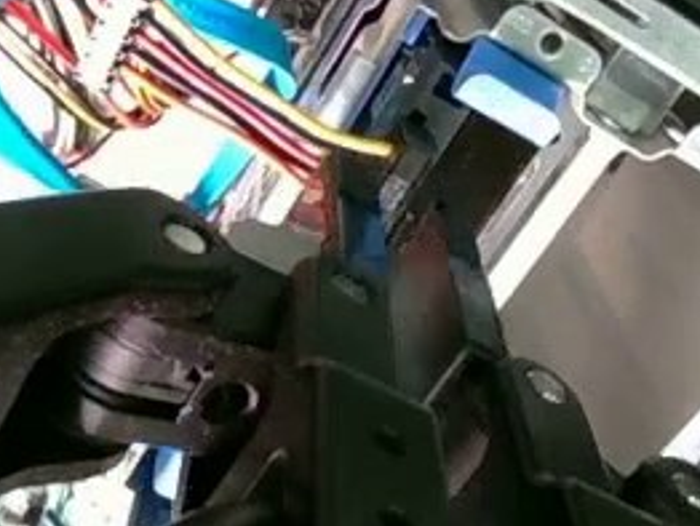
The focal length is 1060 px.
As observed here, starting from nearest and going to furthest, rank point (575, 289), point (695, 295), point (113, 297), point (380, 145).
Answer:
1. point (113, 297)
2. point (380, 145)
3. point (695, 295)
4. point (575, 289)

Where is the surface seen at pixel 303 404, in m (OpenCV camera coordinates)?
(-0.004, 0.013, 0.096)

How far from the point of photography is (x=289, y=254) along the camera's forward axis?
5.08 inches

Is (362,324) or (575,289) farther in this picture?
(575,289)

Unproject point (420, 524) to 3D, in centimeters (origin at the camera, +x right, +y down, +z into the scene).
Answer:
(0.6, 2.1, 8.4)

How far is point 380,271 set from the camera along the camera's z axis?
0.423ft

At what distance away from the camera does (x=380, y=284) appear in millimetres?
125

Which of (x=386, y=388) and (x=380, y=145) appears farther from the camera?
(x=380, y=145)

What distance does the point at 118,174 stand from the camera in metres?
0.324

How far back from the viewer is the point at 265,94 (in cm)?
16.4

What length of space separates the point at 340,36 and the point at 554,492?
139 mm

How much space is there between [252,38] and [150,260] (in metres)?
0.114

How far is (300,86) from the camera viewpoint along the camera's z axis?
0.750 ft

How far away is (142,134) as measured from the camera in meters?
0.320

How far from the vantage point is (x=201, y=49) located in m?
0.158

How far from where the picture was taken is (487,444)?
0.385ft

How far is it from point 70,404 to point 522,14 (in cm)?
9.0

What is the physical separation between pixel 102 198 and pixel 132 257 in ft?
0.034

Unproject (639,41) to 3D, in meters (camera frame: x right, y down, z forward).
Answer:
(0.040, -0.031, 0.151)

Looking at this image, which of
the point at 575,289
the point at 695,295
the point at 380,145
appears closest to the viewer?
the point at 380,145

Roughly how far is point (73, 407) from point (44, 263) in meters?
0.017

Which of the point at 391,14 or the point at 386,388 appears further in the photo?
the point at 391,14

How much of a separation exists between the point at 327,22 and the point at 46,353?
16.1cm
